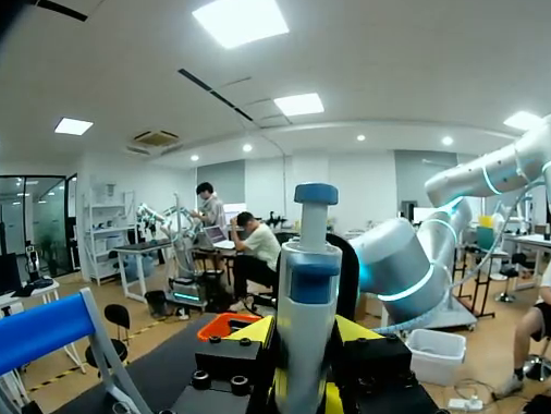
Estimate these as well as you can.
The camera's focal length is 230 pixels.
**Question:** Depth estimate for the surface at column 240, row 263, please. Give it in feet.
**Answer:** 8 ft.

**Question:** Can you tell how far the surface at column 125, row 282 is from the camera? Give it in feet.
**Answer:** 9 ft.

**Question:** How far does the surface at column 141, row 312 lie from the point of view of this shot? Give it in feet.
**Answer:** 8 ft.

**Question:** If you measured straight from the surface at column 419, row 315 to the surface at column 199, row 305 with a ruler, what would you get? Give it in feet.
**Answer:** 9 ft.

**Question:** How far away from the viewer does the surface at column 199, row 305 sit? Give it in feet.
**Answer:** 8 ft.

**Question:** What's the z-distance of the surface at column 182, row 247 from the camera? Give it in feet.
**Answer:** 9 ft.

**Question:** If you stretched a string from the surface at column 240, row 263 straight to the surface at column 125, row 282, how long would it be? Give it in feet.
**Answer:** 6 ft.

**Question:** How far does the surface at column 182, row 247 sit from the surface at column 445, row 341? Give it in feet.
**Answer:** 10 ft.

